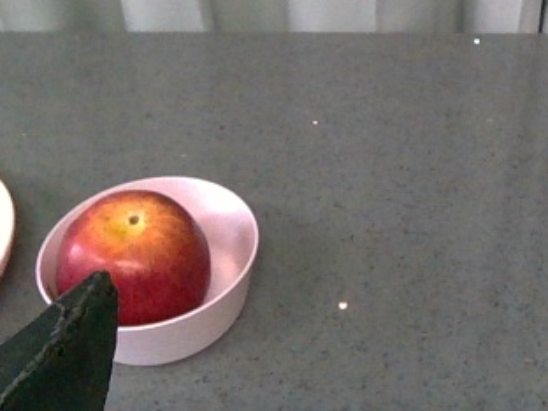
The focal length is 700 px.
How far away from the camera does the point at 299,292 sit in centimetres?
42.5

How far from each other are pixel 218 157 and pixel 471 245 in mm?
204

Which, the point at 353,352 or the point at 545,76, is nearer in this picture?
the point at 353,352

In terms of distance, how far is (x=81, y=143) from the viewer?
0.568 metres

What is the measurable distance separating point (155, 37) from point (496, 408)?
1.672ft

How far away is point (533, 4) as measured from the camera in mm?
651

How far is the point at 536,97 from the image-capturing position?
0.584 m

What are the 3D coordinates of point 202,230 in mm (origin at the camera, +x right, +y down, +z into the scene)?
(-43, 15, 440)

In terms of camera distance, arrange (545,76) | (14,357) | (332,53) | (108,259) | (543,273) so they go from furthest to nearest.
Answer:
1. (332,53)
2. (545,76)
3. (543,273)
4. (108,259)
5. (14,357)

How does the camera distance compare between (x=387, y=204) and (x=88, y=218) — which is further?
(x=387, y=204)

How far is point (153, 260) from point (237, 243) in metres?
0.068

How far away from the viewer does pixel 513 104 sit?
575mm

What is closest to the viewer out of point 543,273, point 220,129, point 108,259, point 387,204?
point 108,259

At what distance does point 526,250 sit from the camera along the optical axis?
437 millimetres

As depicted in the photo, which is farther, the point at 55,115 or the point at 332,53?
the point at 332,53

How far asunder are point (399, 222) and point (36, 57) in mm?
417

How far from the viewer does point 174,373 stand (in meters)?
0.385

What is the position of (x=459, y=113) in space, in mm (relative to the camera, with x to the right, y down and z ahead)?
(155, -77, 570)

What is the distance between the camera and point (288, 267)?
442 millimetres

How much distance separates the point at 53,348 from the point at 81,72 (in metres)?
0.611

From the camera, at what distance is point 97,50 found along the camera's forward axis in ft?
2.290

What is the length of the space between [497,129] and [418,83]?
9.7cm

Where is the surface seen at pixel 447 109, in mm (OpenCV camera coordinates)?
(146, -81, 576)
